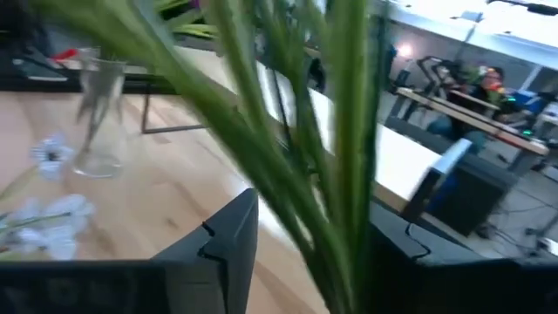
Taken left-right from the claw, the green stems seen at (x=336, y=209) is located 5 mm to the right.
